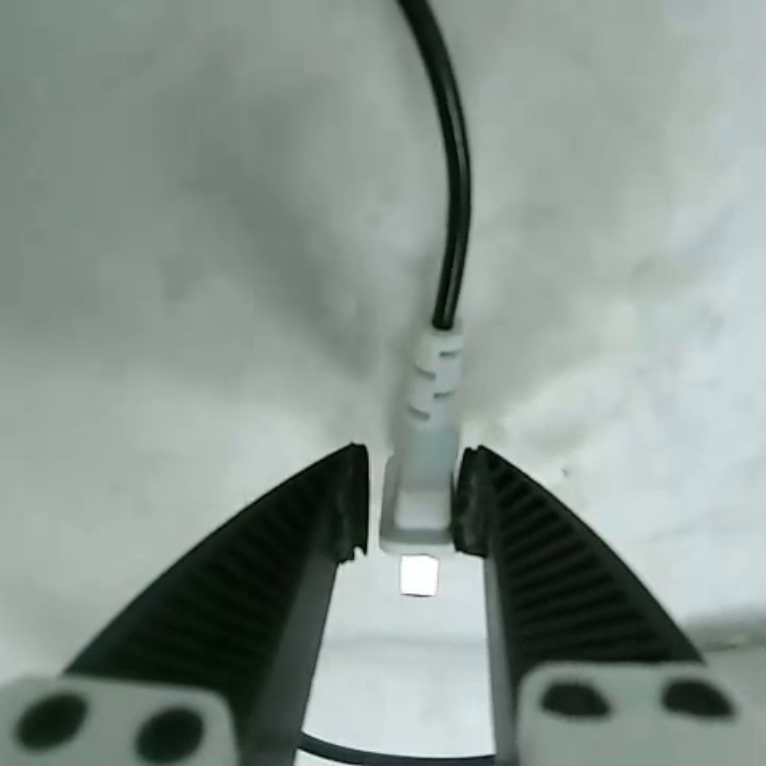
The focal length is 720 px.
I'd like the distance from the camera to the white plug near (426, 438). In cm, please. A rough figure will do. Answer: 12 cm.
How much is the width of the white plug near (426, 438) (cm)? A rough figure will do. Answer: 1 cm.
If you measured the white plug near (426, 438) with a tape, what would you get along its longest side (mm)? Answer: 40 mm.
